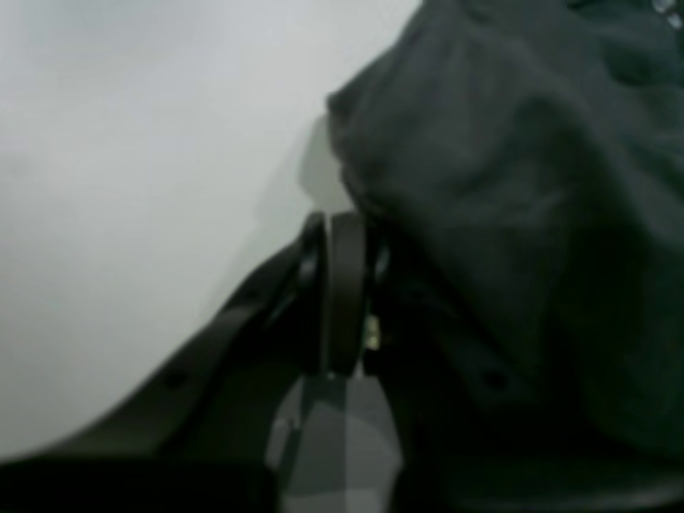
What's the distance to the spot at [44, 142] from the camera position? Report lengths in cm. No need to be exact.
Roughly 10 centimetres from the viewpoint.

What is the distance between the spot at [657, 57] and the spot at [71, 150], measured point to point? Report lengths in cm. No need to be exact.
Estimated: 19 centimetres.

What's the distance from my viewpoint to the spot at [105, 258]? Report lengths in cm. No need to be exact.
I'd say 10 centimetres.

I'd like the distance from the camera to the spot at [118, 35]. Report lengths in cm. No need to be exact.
Around 10 centimetres.

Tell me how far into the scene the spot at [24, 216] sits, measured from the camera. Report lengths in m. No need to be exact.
Somewhere near 0.10 metres.

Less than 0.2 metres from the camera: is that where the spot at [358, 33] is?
yep

